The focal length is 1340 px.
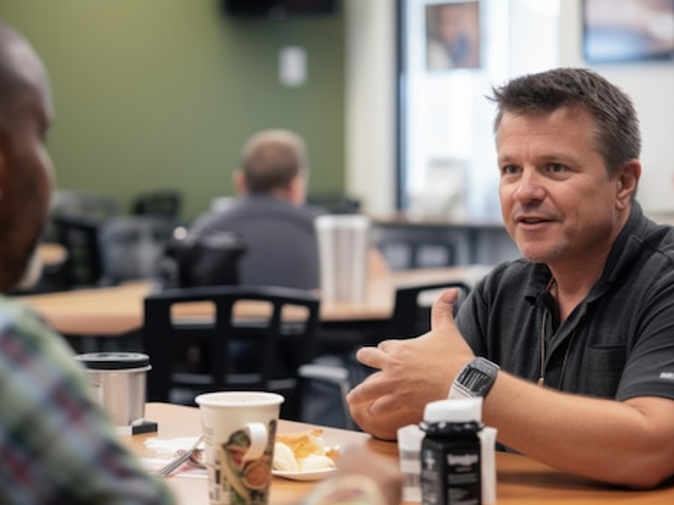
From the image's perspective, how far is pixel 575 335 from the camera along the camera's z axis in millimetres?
2314

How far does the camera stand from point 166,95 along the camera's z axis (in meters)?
9.63

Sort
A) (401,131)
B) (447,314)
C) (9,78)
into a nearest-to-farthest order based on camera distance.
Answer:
(9,78)
(447,314)
(401,131)

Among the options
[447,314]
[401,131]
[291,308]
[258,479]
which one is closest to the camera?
[258,479]

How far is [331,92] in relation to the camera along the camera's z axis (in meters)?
10.4

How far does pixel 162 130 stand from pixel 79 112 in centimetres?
66

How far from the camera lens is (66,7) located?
9.17 metres

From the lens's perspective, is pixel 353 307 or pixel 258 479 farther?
pixel 353 307

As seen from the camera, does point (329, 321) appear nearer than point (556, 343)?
No

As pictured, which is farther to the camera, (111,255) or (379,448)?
(111,255)

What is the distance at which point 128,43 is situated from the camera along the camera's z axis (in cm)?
946

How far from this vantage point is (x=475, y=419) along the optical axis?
5.52 ft

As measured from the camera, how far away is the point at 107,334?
4381 mm

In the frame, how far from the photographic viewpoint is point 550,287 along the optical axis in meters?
2.43

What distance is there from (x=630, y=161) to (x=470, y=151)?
721cm

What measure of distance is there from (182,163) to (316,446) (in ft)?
25.5

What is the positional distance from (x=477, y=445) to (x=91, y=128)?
26.0 feet

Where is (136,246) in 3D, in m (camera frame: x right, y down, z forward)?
(-1.19, -0.03, 7.95)

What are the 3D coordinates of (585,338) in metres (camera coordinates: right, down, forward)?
(0.42, 0.15, 2.30)

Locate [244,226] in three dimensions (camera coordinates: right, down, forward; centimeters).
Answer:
(-36, -10, 519)

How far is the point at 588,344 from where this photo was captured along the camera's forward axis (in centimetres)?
228

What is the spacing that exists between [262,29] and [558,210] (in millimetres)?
7857

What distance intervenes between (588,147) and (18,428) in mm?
1521
